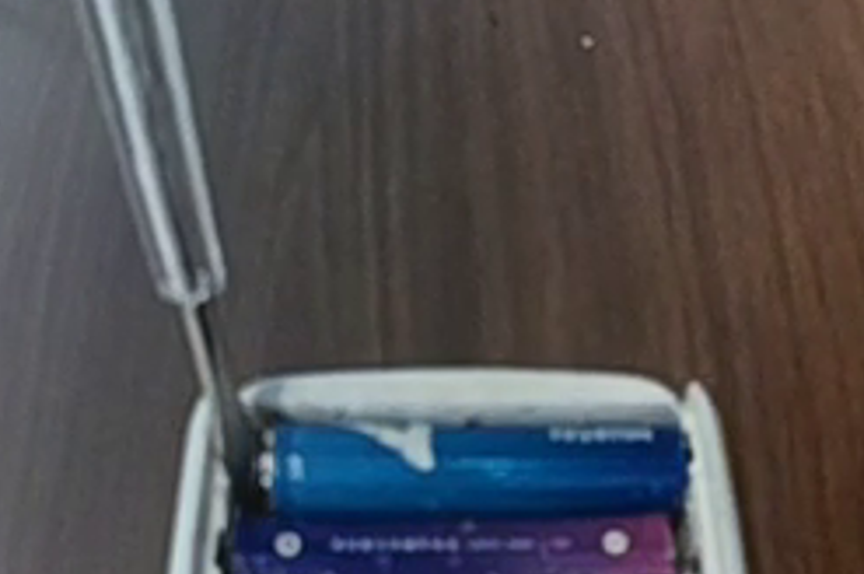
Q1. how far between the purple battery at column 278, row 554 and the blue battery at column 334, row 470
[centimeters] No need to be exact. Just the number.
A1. 1

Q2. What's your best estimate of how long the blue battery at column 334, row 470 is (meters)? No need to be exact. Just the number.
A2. 0.04

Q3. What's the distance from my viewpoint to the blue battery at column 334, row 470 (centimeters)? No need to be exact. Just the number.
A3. 11

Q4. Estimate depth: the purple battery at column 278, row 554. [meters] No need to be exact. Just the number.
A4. 0.11

